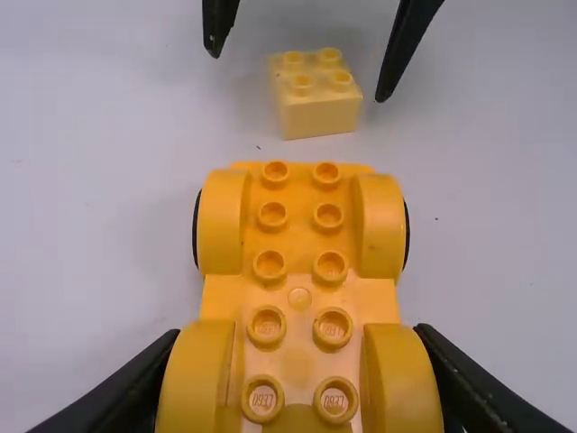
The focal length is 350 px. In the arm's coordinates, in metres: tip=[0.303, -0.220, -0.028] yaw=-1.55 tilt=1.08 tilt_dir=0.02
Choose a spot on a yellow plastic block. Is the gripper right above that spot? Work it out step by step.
Yellow plastic block: at (317, 94)
Going straight down, the gripper lands at: (298, 347)
Error right in the picture ≈ 0.008 m
Error up in the picture ≈ 0.094 m
Picture right, in the arm's axes = (cos(yaw), sin(yaw)) = (cos(-1.55), sin(-1.55)) = (0.021, -1.000)
Picture up, in the arm's axes = (-sin(yaw), cos(yaw)) = (1.000, 0.021)
Move = error right × picture right + error up × picture up = 0.008 × (0.021, -1.000) + 0.094 × (1.000, 0.021) = (0.094, -0.006) m
Goal = tip + move = (0.303, -0.220) + (0.094, -0.006) = (0.397, -0.226) m
Distance to move = √(0.094² + (-0.006)²) = 0.094 m
Lined up (within 0.02 m)? 0.094 ≥ 0.02, so no
